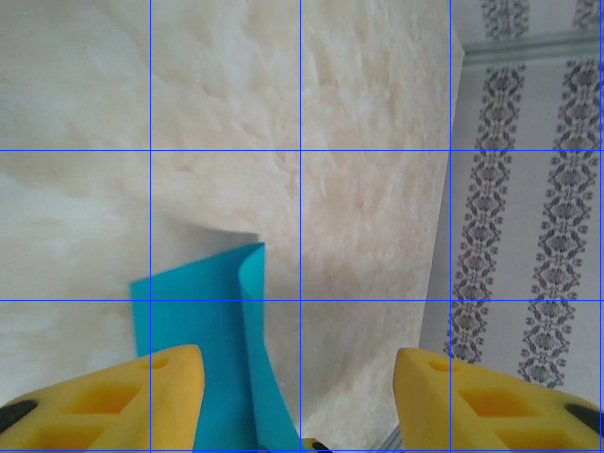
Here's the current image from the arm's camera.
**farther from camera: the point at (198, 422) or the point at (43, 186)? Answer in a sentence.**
The point at (198, 422) is the more distant one.

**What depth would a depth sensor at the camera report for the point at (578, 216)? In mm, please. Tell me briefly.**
652 mm.

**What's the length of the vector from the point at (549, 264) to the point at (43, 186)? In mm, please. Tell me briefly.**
About 773 mm, straight-line.

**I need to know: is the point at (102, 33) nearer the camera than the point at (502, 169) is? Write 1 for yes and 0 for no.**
1

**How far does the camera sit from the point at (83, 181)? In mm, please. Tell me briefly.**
151 mm from the camera.

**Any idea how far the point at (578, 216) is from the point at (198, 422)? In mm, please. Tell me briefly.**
719 mm

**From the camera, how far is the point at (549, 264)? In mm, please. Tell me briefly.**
669 mm or so.

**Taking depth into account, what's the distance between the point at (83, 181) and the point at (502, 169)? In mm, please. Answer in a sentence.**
I'd say 757 mm.

